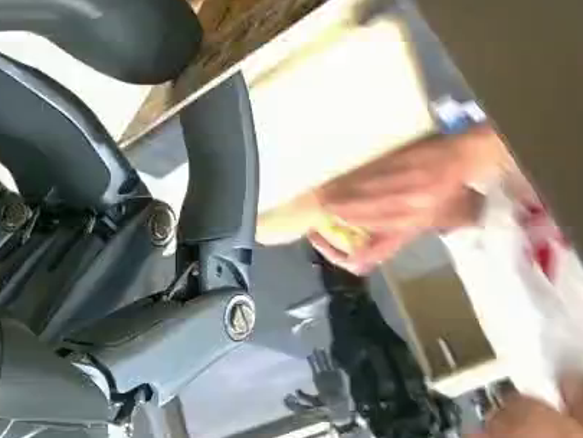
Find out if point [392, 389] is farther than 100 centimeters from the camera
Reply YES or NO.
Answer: YES
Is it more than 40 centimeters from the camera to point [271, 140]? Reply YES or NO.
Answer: YES
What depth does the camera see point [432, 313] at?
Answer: ~259.6 centimeters
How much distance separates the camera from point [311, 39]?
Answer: ~41.6 centimeters
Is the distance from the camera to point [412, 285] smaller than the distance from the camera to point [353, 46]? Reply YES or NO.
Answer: NO
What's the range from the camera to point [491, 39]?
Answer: ~28.4 centimeters
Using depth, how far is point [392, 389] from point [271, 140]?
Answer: ~164.2 centimeters
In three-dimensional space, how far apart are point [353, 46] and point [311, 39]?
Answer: ~3.9 centimeters
